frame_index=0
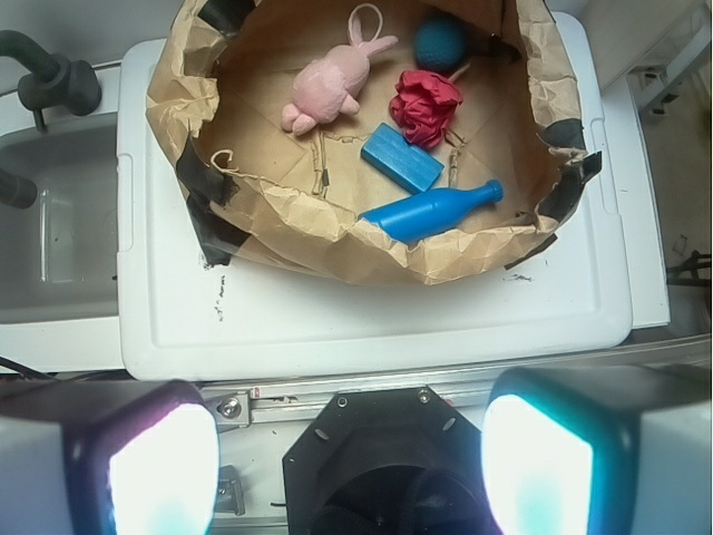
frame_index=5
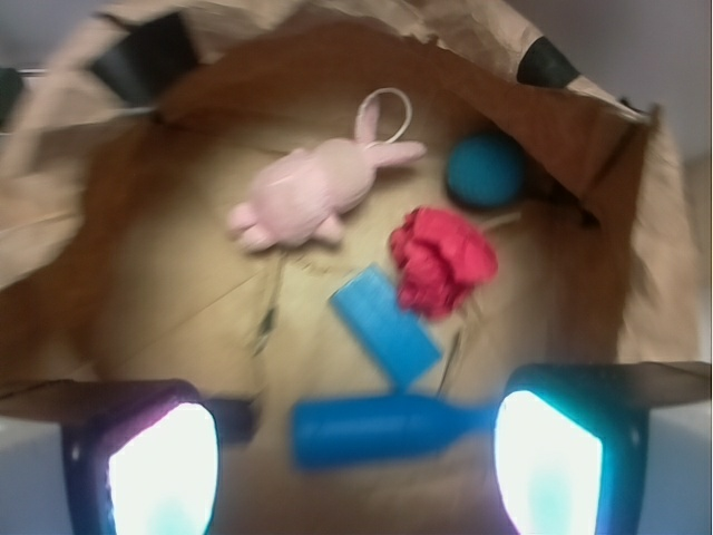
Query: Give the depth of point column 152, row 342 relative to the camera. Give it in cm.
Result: around 19.8 cm
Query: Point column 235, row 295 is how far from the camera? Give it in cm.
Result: around 20.4 cm
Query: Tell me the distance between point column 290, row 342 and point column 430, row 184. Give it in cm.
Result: around 12.1 cm
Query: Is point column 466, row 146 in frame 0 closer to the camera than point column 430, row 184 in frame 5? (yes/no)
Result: no
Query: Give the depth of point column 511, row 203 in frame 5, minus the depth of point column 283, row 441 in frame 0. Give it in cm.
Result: -8.8 cm
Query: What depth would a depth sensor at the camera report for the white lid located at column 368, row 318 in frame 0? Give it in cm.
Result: around 29.6 cm
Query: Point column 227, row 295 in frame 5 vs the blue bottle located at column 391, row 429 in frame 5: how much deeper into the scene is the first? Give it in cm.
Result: around 3.4 cm
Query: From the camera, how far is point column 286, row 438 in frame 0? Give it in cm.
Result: around 29.4 cm
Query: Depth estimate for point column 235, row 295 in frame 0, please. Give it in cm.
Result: around 29.9 cm
